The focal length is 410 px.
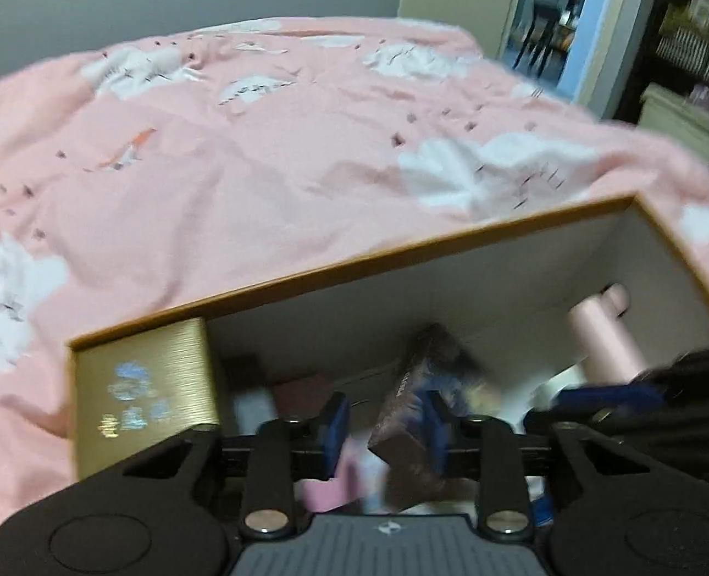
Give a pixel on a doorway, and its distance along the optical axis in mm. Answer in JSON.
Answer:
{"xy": [561, 9], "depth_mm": 3117}

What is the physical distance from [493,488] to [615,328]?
0.191 meters

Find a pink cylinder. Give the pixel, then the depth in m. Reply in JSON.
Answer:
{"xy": [603, 343], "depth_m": 0.198}

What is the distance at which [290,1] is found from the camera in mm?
1618

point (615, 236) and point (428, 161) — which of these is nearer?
point (615, 236)

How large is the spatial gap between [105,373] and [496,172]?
379 millimetres

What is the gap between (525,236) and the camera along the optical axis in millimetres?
183

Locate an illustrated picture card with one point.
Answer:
(408, 404)

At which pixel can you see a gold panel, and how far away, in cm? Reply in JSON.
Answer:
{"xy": [145, 387], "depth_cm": 12.9}

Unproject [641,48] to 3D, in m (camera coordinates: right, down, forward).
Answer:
(1.366, -1.211, 1.391)

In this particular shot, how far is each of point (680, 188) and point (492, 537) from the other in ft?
1.736

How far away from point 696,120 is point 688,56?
1.104 ft

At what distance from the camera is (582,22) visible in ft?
7.820

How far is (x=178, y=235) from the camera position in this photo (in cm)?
26.1

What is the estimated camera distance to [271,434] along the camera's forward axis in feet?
0.305

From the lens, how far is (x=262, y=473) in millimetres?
75

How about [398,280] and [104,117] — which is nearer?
[398,280]

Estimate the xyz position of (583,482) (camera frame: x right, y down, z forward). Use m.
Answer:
(0.041, 0.035, 0.060)

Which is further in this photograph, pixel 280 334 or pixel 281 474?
pixel 280 334

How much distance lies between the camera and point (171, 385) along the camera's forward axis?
0.130 metres

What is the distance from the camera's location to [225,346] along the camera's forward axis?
17.5 centimetres
